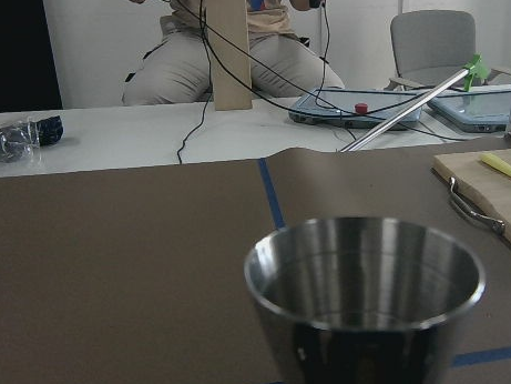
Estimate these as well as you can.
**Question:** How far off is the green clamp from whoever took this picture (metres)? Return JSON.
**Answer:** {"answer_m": 1.317}

